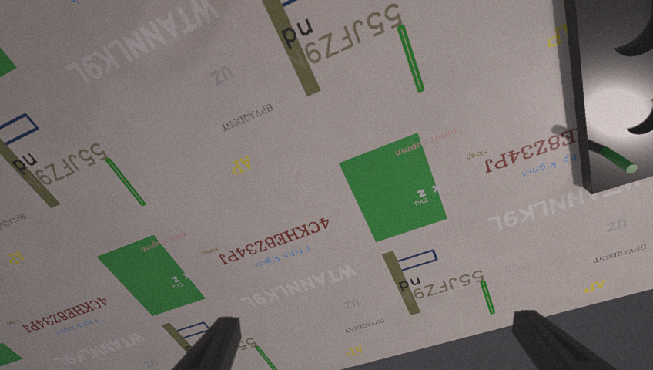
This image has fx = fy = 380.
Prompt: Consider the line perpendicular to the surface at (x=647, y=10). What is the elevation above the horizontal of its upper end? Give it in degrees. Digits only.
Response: 90

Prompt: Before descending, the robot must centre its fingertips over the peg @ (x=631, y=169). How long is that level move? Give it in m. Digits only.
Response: 0.16

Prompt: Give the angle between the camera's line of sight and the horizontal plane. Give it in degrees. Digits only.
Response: 61

